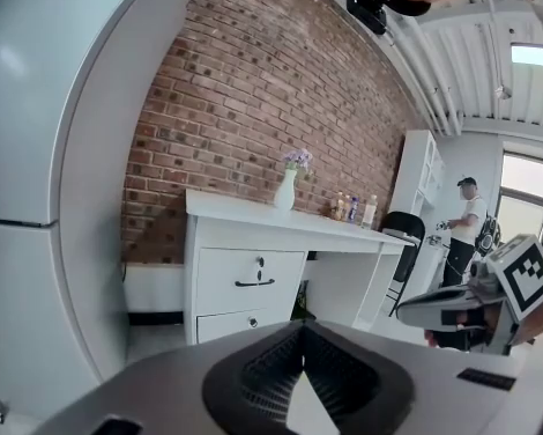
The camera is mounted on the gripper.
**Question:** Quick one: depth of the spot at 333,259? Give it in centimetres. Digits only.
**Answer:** 102

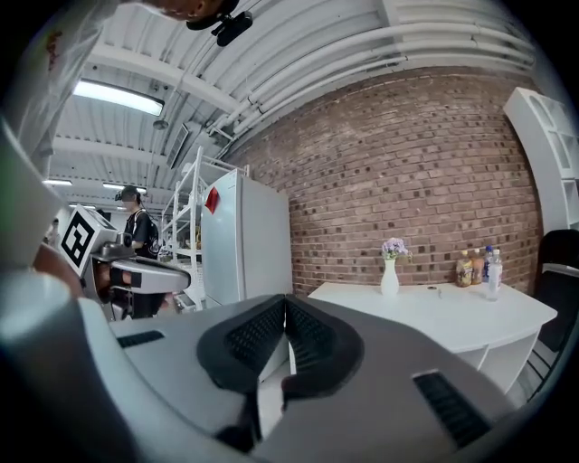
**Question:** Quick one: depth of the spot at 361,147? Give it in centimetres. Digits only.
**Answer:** 87

